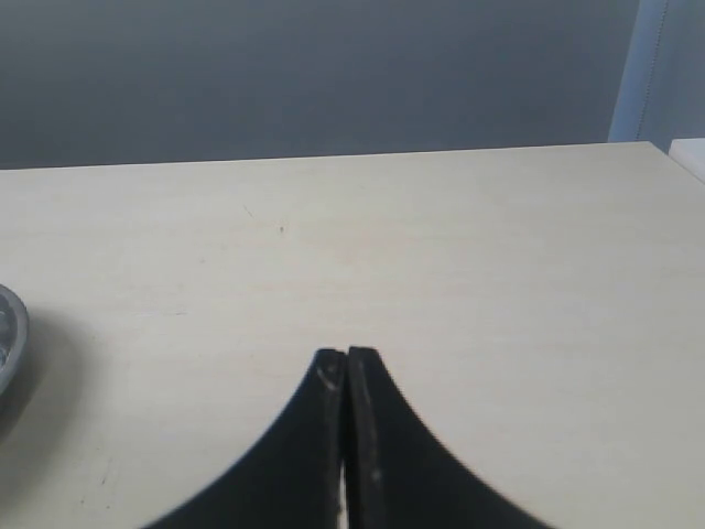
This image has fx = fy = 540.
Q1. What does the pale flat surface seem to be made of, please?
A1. Possibly wood or a wood-like laminate

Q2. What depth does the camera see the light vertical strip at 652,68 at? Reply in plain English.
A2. That's 0.819 m.

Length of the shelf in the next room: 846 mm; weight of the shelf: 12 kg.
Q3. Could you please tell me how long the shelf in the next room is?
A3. The shelf in the next room is 846 mm long.

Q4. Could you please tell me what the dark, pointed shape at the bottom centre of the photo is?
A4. The gripper's fingers

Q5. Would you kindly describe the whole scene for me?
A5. A pale, mostly empty tabletop fills most of the view, with a plain blue-grey surface behind it. Part of a round grey object shows at the left edge, and dark gripper fingers reach in from the bottom. A lighter blue vertical strip and a bit of something white can be seen at the right.

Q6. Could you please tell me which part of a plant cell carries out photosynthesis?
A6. The chloroplast

